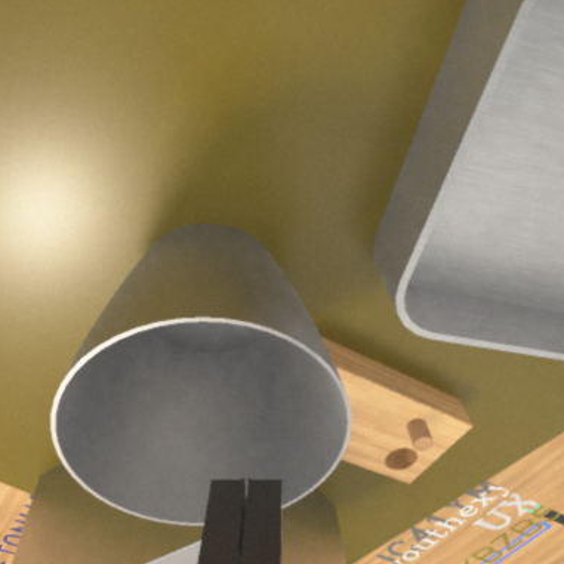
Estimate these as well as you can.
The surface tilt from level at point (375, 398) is 0 deg.
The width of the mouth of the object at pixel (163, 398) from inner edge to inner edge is 81 mm.
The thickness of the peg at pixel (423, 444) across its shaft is 9 mm.
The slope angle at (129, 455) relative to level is 82 deg.
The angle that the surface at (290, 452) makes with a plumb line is 7 deg.
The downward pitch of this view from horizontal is 58 deg.
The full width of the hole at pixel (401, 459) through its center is 16 mm.
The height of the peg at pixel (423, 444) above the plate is 11 mm.
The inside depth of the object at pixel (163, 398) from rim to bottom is 73 mm.
